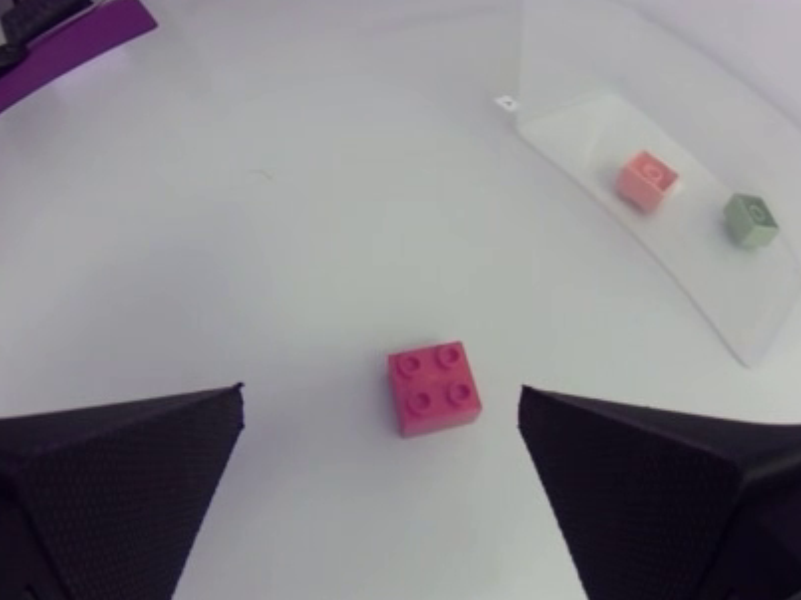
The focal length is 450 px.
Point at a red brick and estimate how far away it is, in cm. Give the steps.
Location: (435, 387)
Edge pixels: (392, 398), (473, 377)
Span in pixels = sqrt((473 - 392)**2 + (398 - 377)**2) = 84 px
Actual span ~ 3.3 cm
Distance from the camera = focal length * actual span / span in pixels = 450 * 3.3 / 84 = 17.7 cm
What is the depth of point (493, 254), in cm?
23.6
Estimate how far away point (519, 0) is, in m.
0.452
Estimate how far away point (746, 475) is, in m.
0.036
